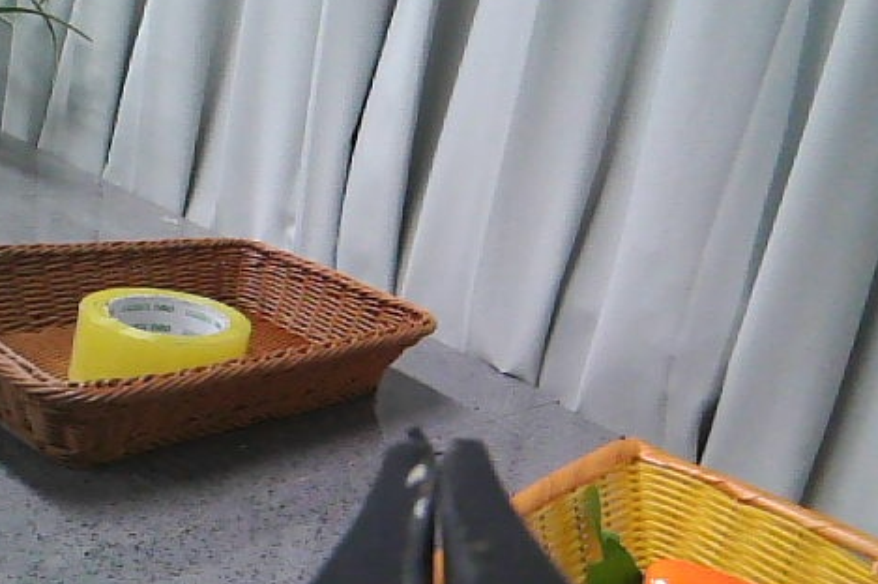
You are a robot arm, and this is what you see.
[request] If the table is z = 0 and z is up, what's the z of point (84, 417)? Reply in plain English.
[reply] Its height is 46 mm.
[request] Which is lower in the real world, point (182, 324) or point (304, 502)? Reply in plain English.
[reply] Point (304, 502) is lower.
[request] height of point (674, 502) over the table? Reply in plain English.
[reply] Its height is 45 mm.
